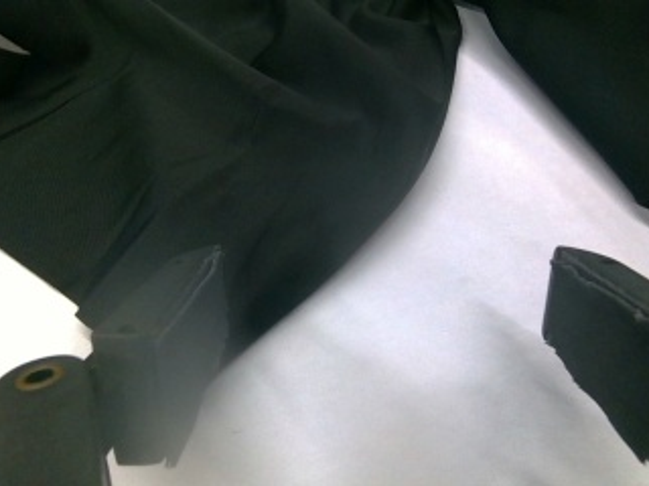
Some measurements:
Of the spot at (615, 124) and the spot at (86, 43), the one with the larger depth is the spot at (86, 43).
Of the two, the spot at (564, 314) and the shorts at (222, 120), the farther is the shorts at (222, 120).
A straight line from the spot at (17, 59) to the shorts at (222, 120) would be 79mm long.
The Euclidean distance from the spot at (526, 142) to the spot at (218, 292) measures 117mm.
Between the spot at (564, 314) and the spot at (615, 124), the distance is 92mm.
